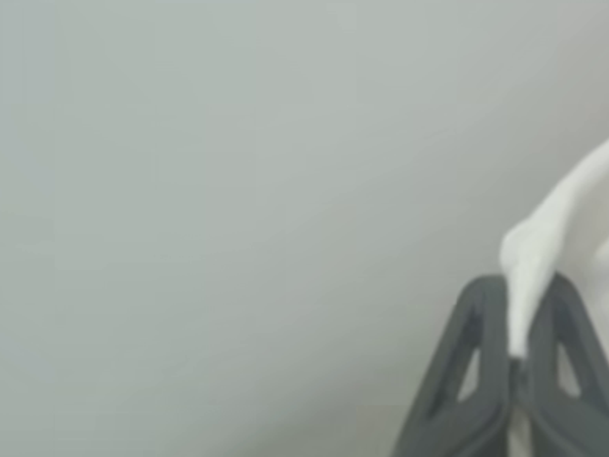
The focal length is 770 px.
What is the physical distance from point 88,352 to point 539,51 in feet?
1.447

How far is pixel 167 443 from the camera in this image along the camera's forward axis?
757 millimetres

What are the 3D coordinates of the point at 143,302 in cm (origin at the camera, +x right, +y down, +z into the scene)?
(-12.3, 6.0, 68.4)

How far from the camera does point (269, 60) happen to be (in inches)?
22.84

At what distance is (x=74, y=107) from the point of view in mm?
609

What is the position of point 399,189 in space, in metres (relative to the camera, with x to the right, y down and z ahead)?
(0.073, -0.032, 0.620)

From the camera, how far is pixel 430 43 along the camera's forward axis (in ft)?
1.847

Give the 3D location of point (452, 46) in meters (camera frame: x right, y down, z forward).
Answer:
(0.105, -0.134, 0.563)

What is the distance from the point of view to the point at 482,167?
0.604 metres

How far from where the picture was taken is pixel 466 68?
0.569 meters

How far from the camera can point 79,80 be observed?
1.962ft

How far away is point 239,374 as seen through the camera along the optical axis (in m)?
0.715

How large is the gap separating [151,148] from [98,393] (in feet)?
0.778

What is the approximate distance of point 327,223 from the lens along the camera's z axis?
0.639 meters
